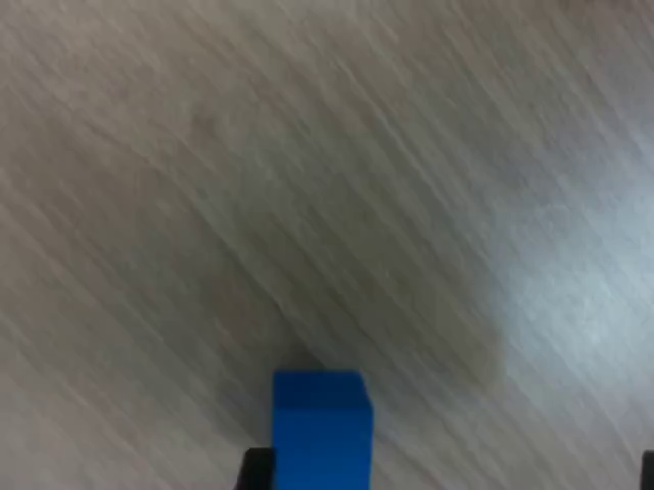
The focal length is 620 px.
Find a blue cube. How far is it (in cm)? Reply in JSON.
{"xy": [323, 418], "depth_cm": 15.7}
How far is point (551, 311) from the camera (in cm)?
18.4
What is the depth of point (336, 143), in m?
0.17
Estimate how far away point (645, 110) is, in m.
0.17
